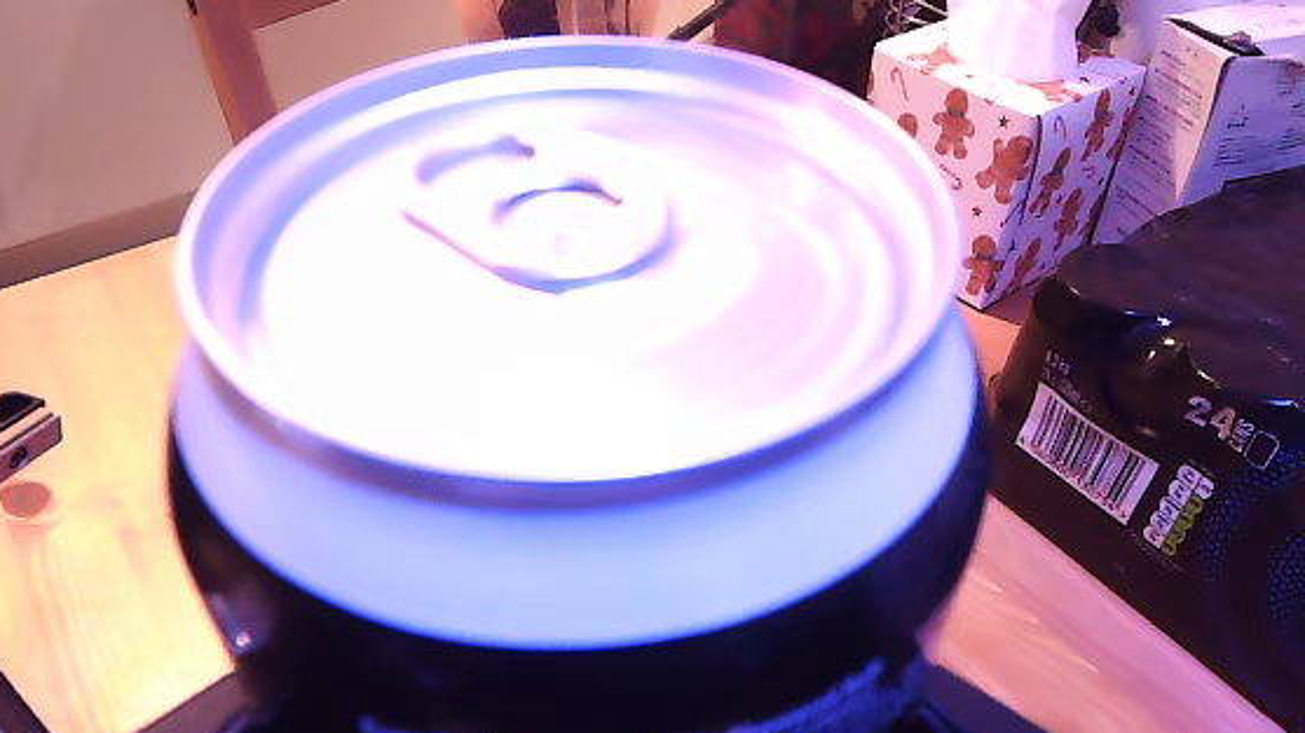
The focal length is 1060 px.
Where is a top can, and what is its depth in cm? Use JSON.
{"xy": [563, 256], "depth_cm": 7.0}
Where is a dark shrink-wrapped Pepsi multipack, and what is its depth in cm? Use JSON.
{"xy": [1151, 382], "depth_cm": 42.0}
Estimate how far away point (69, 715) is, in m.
0.44
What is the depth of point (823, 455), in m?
0.06
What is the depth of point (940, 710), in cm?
10.6
